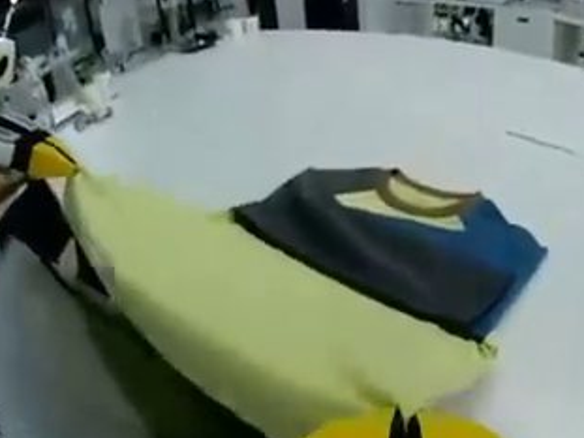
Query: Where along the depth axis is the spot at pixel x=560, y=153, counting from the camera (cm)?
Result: That's 50 cm.
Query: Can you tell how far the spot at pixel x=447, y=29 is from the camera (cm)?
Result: It's 300 cm away.
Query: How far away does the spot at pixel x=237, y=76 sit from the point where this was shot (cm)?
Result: The camera is 110 cm from the spot at pixel x=237, y=76.
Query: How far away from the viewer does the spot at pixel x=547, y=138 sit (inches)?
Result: The spot at pixel x=547, y=138 sits about 21 in away.
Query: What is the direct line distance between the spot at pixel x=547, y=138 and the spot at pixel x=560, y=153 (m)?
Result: Looks like 0.05 m.
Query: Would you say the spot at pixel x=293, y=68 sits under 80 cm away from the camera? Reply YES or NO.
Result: NO
